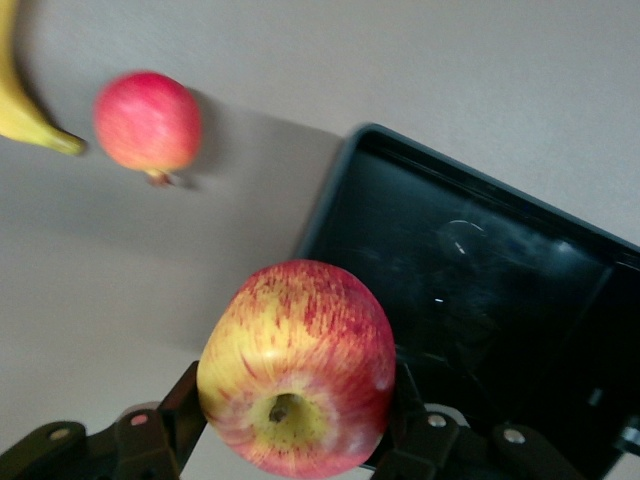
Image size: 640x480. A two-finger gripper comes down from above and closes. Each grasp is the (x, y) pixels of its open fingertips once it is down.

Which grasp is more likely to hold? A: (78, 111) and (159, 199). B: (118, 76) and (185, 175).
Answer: B

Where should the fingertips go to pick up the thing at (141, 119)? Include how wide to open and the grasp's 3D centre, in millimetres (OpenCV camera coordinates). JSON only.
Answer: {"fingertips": [[113, 78], [184, 177]], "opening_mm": 89, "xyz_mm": [-137, -91, 305]}

